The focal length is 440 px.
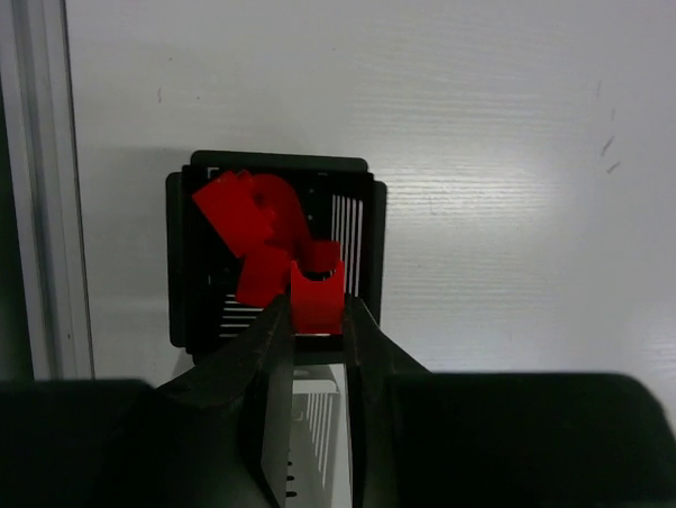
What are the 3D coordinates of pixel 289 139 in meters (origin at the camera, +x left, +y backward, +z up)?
(0.030, -0.270, 0.070)

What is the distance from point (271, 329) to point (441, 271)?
0.215 meters

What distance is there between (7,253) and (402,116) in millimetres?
257

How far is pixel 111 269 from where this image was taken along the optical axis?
264mm

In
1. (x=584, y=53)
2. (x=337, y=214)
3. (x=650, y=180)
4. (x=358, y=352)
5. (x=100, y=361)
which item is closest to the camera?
(x=358, y=352)

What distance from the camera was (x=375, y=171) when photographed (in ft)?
0.931

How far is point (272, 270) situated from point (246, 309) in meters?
0.032

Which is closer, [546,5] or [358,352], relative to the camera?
[358,352]

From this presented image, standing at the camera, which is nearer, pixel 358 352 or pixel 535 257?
pixel 358 352

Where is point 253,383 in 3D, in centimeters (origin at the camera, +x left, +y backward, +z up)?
(1.6, -8.2, -2.4)

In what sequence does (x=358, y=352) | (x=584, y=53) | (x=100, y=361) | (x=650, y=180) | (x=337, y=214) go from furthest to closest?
(x=650, y=180) > (x=584, y=53) > (x=100, y=361) > (x=337, y=214) > (x=358, y=352)

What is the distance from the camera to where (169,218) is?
0.547ft

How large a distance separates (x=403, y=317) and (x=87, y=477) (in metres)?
0.280

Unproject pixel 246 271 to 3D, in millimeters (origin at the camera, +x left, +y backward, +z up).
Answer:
(45, -216, -8)

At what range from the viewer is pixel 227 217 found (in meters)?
0.179

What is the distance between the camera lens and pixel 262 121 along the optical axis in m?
0.265

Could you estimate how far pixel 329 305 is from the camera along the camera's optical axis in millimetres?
140

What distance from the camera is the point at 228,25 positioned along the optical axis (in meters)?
0.251

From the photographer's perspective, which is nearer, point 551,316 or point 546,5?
point 546,5

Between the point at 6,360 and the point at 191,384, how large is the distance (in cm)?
27.5

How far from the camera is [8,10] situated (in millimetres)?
235

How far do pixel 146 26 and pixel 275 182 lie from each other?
0.116 meters

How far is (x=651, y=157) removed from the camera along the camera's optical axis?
1.050 feet
